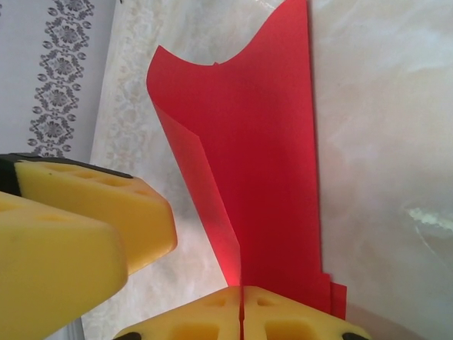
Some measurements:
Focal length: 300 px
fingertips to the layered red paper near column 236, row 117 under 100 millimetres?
Yes
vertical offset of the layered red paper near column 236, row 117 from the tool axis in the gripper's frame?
43 millimetres up
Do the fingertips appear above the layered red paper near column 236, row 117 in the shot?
No
